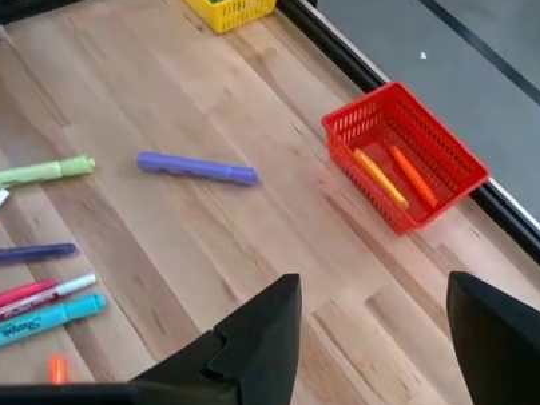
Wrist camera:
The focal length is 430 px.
the teal Sharpie at x=16, y=332 horizontal offset from tool tip	left: 273 millimeters
claw tip to the yellow-green marker at x=20, y=175 distance	440 millimeters
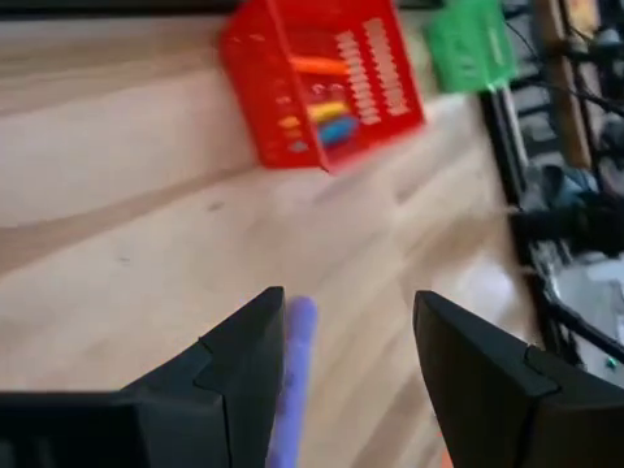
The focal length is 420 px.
the purple marker at x=295, y=377 horizontal offset from tool tip	left: 25 millimeters
